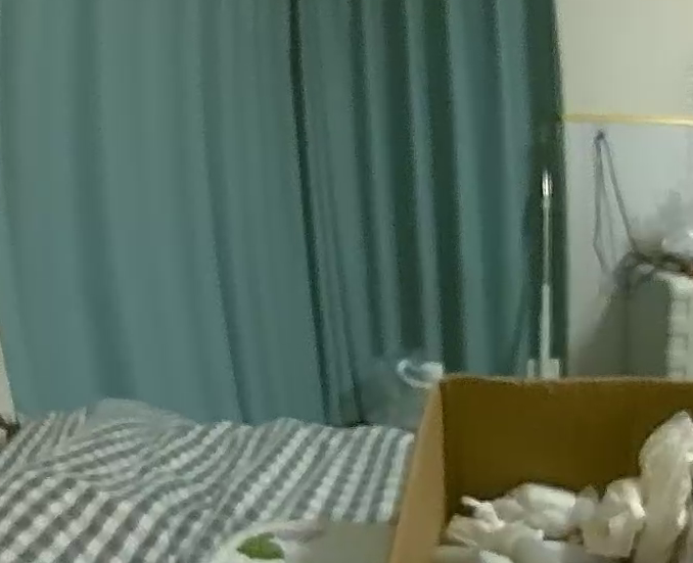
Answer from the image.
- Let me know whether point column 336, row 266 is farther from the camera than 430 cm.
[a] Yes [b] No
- b
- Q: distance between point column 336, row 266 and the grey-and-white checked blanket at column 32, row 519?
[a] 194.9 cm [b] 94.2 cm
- a
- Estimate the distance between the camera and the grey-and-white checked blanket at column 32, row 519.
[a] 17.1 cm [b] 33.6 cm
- b
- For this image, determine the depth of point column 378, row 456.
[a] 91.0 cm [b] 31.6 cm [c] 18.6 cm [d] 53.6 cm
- d
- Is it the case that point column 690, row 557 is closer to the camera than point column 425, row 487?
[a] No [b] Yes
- b
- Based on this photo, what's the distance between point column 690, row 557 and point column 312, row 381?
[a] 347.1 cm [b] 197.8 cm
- b
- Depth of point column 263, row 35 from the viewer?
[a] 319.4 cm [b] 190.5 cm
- b
